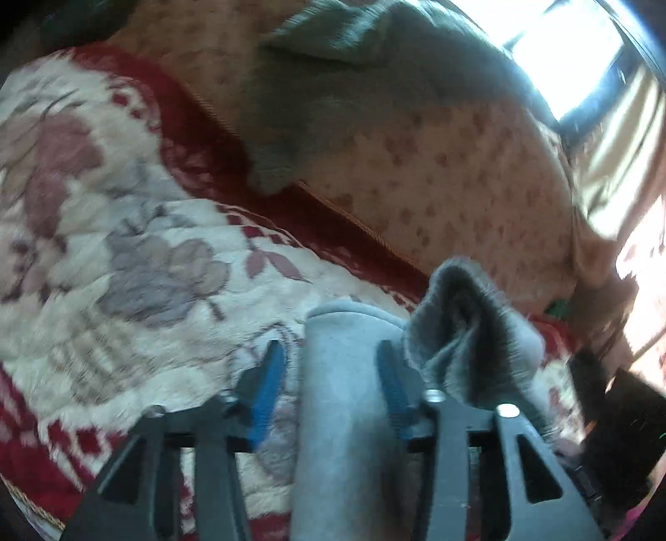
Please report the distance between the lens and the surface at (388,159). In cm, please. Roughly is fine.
approx. 40 cm

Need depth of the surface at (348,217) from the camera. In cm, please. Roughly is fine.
approx. 41 cm

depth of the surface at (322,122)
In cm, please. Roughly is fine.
approx. 31 cm

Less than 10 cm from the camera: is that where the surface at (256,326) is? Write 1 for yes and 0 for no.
0

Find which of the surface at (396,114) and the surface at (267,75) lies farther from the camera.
the surface at (396,114)

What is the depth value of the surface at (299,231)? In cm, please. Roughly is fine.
approx. 37 cm

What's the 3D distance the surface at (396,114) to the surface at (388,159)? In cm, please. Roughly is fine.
approx. 8 cm

